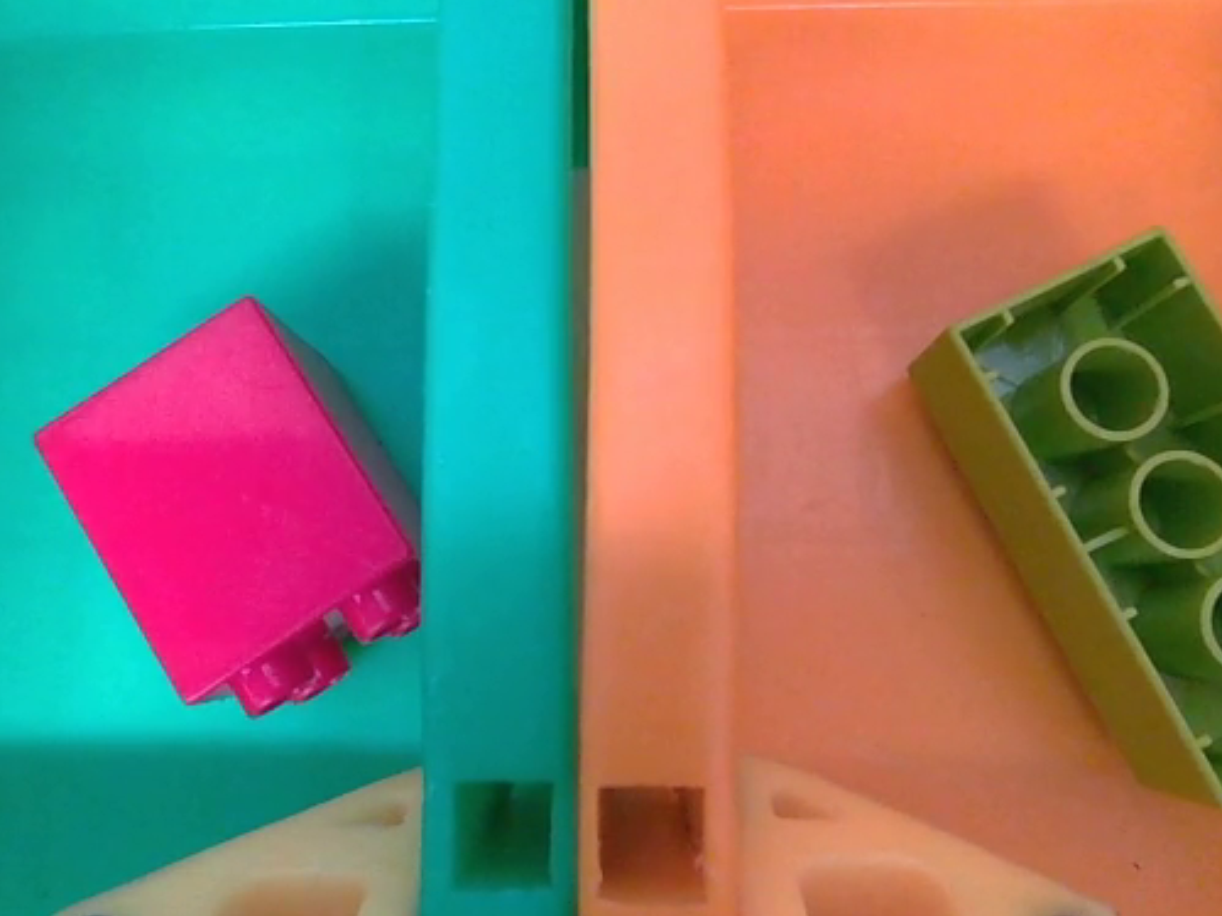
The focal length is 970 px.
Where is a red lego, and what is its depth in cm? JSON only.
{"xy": [231, 495], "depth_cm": 11.2}
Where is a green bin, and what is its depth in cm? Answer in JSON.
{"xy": [508, 344], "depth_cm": 6.6}
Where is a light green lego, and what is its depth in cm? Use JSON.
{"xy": [1154, 518], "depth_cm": 12.9}
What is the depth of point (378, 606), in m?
0.111
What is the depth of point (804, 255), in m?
0.148
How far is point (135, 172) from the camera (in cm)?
15.5
